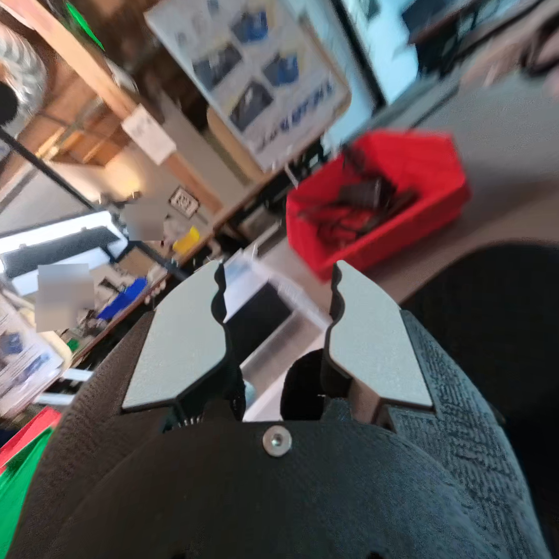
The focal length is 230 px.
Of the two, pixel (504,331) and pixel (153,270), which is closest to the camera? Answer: Pixel (504,331), it seems.
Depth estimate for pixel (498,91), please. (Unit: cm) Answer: Maybe 46.9 cm.
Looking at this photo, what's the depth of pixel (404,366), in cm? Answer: Close to 6.9 cm.
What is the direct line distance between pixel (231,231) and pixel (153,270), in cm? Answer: ~77.7 cm
